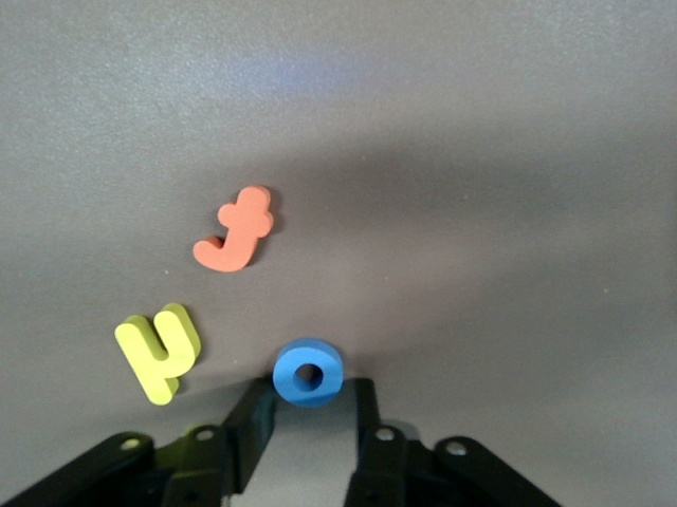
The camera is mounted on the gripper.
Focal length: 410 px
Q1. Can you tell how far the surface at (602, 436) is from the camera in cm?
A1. about 16.5 cm

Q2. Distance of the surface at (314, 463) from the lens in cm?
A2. about 16.3 cm

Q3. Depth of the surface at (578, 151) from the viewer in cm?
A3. about 13.4 cm

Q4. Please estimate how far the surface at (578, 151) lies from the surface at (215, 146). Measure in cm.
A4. about 11.8 cm

